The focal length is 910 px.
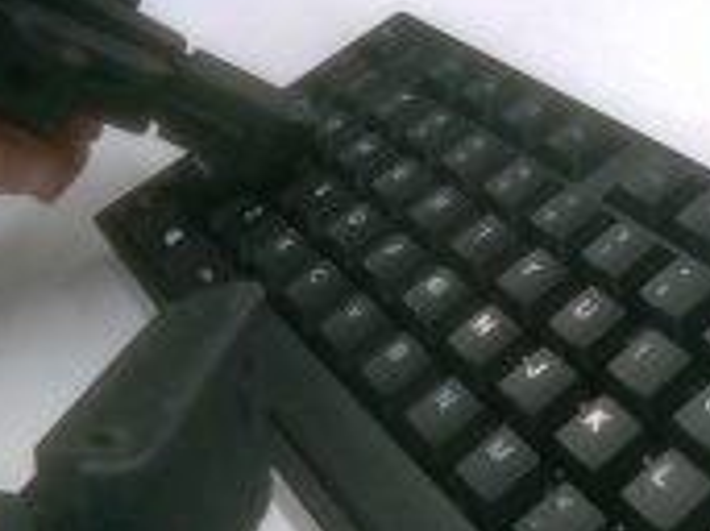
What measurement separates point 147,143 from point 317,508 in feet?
0.631

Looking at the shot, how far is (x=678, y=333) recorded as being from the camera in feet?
0.618

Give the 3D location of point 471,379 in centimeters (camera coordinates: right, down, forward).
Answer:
(2.6, 2.6, 20.1)

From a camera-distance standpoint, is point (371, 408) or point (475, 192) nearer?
point (371, 408)

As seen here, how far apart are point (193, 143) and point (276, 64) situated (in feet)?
0.336

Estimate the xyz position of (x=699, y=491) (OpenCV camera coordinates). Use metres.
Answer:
(0.064, 0.042, 0.161)

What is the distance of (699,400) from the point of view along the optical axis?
0.570 feet

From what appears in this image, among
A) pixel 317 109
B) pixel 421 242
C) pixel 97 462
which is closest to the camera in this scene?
pixel 97 462

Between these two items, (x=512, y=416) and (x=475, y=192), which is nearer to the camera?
(x=512, y=416)

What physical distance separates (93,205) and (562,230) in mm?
181

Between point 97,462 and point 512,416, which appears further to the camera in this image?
point 512,416

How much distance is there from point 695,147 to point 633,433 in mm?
115

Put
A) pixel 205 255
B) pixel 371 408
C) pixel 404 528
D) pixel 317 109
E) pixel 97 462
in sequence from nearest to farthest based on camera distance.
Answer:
pixel 97 462 < pixel 404 528 < pixel 371 408 < pixel 205 255 < pixel 317 109

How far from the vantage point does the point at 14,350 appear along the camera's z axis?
0.944 feet

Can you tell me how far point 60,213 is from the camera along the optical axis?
0.332 meters

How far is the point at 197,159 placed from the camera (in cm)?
29.4

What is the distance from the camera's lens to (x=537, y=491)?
17.6 cm

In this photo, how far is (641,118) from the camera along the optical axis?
0.889 ft

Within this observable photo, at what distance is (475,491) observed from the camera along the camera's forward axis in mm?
179

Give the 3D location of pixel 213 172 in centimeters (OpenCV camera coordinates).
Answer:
(-4.3, -2.9, 28.7)

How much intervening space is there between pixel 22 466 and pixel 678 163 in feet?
0.627

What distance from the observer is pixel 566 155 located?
0.235m

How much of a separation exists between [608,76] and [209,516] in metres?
0.246
